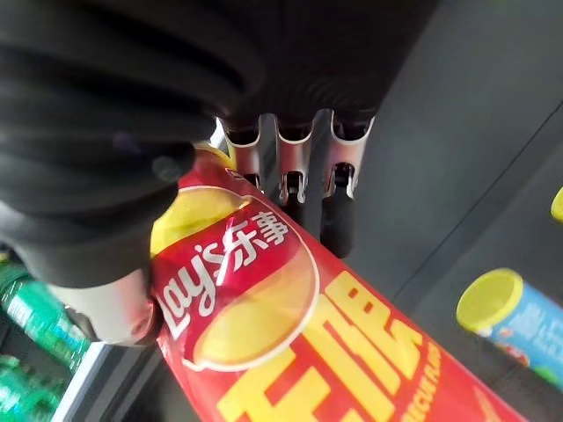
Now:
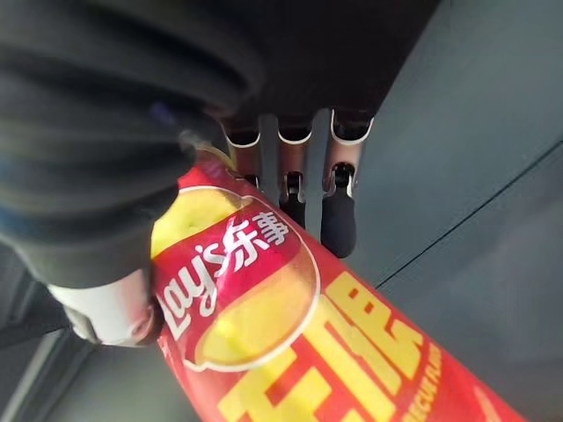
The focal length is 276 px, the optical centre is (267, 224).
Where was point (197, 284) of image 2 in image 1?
moved
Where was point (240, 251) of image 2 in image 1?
moved
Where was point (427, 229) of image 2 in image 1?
hidden
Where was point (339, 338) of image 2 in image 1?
moved
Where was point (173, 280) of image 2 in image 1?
moved
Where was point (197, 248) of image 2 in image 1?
moved
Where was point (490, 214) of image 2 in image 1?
hidden
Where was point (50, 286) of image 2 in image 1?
on the gripper
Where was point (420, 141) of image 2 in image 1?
hidden
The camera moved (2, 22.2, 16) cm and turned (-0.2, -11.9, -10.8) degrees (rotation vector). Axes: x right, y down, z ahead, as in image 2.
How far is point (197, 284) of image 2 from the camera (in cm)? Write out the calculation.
In image 1: it moved, so can't triangulate
Depth by eye ≈ 8.0 cm
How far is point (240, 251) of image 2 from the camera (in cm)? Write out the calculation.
In image 1: it moved, so can't triangulate
Depth by eye ≈ 8.3 cm
